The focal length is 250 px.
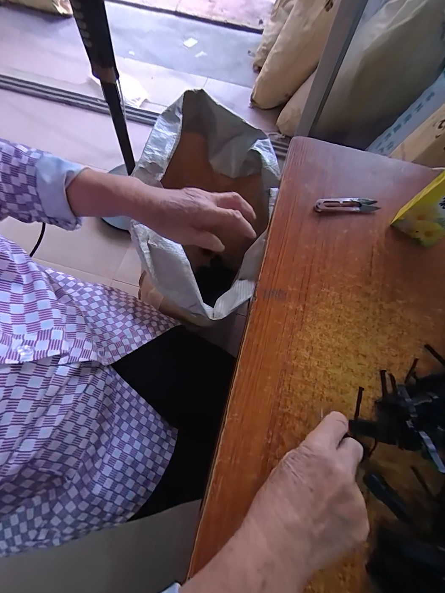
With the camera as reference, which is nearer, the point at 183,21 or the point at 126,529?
the point at 126,529

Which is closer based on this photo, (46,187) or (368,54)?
(46,187)

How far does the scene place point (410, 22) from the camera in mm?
717

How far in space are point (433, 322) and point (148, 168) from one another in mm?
482

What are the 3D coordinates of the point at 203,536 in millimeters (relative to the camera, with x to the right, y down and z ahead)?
(-19, 236, 241)

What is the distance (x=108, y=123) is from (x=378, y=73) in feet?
4.019

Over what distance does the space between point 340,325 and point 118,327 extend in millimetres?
322

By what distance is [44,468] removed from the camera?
268 mm

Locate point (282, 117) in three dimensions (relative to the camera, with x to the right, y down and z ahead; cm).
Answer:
(29.3, -87.6, 120.2)

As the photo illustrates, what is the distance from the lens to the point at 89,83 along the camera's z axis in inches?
51.48

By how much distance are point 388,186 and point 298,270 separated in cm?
21.7

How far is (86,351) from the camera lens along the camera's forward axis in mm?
287

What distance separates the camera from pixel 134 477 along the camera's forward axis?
1.136 ft

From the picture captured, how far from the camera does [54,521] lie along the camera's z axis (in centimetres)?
29.5

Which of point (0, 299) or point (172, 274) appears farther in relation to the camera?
point (172, 274)

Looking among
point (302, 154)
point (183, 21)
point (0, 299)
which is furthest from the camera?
point (183, 21)

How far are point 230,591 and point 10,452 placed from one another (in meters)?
0.206

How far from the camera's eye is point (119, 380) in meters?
0.354

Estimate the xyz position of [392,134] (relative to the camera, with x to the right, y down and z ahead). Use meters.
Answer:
(0.575, -0.548, 0.831)

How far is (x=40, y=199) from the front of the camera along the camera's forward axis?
0.958 ft

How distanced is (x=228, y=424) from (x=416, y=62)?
126.3 cm

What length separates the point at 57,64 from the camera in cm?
149.5

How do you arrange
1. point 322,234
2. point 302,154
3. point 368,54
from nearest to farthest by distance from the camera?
point 322,234, point 302,154, point 368,54
